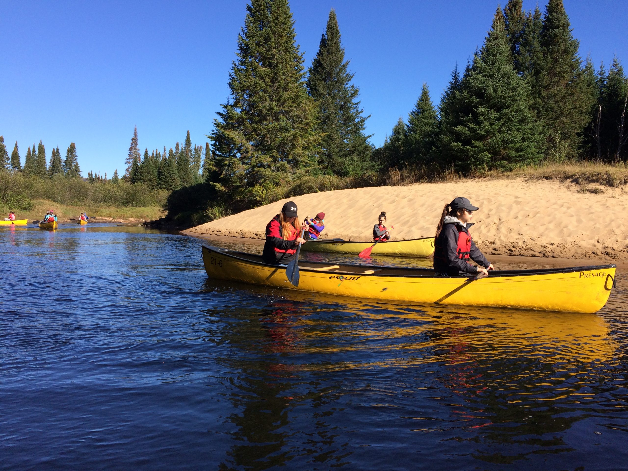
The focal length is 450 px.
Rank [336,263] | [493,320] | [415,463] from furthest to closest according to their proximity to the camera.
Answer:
[336,263] > [493,320] > [415,463]

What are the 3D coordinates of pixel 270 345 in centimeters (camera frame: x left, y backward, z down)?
(56, -571, 141)

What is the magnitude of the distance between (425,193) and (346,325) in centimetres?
1521

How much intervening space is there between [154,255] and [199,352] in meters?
11.2

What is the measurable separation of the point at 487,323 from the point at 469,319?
0.30 metres

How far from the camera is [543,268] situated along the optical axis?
11.0 metres

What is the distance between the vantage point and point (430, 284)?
24.9 ft

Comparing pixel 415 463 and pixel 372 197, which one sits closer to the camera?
pixel 415 463

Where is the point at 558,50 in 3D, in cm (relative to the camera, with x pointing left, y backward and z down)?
(-1827, -3325, -1377)

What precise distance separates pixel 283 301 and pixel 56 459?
17.7 ft

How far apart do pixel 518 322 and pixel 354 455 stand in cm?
463

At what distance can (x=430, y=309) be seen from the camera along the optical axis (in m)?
7.59

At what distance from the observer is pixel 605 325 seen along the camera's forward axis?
669 cm

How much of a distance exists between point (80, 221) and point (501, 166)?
33279 millimetres

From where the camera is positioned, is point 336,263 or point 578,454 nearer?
point 578,454

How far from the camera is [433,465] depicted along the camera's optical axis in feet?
10.3

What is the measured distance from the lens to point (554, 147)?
95.9 feet

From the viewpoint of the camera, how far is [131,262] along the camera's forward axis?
13820 mm

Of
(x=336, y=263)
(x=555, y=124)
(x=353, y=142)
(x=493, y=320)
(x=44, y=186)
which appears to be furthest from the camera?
(x=44, y=186)

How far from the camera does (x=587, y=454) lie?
3.24 metres

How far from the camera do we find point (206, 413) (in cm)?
387

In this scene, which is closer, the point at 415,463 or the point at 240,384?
the point at 415,463

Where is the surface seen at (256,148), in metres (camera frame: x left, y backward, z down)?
(4.51, -34.94, -6.80)
